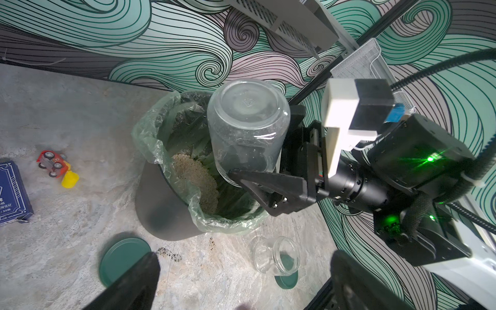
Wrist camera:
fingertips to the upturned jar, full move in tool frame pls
Looks like 3 mm right, 42 mm up and 88 mm forward.
